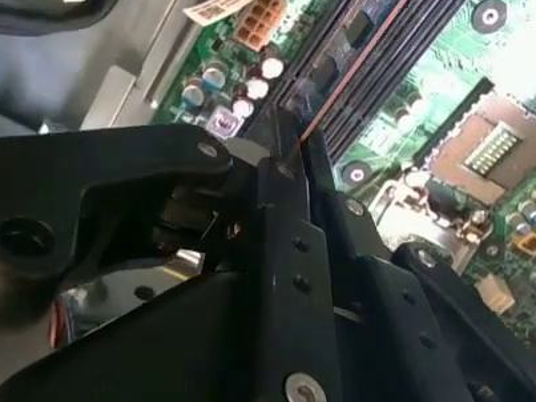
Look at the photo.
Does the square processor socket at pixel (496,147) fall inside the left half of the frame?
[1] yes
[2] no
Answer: [2] no
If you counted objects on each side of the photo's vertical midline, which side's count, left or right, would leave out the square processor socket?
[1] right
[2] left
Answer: [2] left
